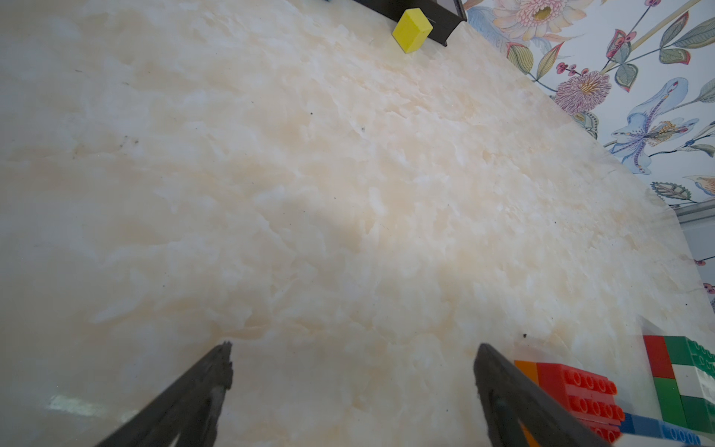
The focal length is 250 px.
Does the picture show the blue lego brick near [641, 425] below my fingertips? Yes
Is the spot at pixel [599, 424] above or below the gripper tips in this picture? Below
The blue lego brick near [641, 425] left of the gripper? No
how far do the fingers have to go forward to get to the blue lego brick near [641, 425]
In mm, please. About 64 mm
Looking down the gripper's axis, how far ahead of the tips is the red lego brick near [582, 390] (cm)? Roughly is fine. About 5 cm
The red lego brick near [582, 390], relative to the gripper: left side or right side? Right
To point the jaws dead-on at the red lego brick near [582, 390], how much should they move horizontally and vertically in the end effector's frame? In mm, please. 176 mm right; 110 mm down
